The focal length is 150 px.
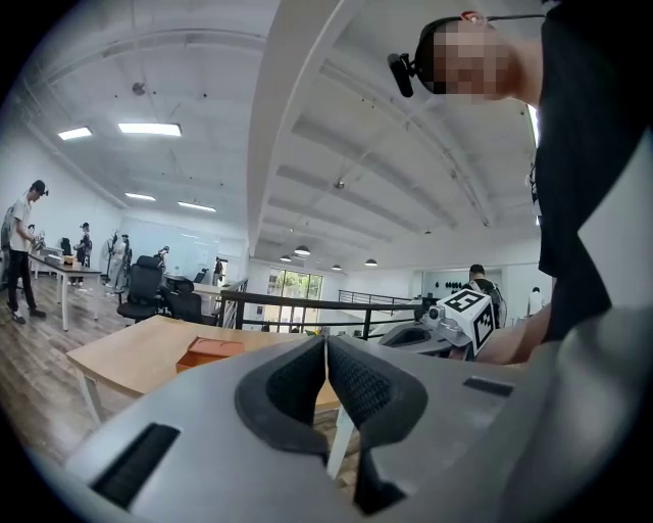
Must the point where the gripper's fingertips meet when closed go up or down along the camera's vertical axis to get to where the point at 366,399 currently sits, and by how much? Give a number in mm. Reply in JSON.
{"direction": "down", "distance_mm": 20}

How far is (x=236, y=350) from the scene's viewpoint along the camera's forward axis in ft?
1.985

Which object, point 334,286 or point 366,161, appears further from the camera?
point 334,286

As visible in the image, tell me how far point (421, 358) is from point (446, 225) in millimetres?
5987

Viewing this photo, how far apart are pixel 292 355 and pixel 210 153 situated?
464.6cm

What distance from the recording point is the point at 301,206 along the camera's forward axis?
196.44 inches

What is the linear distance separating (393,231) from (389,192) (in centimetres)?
244.9

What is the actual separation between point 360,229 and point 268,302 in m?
5.190

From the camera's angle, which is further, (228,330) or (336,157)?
(336,157)

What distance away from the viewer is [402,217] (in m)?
5.014

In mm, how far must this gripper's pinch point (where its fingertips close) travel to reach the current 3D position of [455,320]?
196

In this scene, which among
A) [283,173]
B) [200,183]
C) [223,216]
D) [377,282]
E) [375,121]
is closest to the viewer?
[375,121]

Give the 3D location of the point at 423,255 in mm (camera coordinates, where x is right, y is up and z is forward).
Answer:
(3747, 216, 5341)

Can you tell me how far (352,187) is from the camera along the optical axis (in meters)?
3.930

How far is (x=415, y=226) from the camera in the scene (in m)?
5.357

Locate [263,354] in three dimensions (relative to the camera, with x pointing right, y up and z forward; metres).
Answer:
(-0.036, -0.054, 0.077)

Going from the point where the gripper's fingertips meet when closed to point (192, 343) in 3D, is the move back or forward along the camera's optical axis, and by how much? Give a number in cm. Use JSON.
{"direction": "forward", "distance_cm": 40.3}

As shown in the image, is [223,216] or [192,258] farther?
[223,216]

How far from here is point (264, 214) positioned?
215.12 inches

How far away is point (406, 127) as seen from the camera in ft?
5.468

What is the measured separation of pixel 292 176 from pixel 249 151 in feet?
8.866

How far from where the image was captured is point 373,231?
6.099m

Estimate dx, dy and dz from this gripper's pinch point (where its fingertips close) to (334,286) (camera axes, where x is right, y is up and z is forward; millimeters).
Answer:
(364, -1125, 7058)

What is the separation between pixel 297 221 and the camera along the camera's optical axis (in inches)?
227.50

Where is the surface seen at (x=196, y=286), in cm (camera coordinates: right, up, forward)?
(-258.6, -49.9, 252.3)

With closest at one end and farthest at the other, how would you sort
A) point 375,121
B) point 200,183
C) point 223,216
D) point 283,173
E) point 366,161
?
point 375,121 → point 366,161 → point 283,173 → point 200,183 → point 223,216

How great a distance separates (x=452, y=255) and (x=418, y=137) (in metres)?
4.415
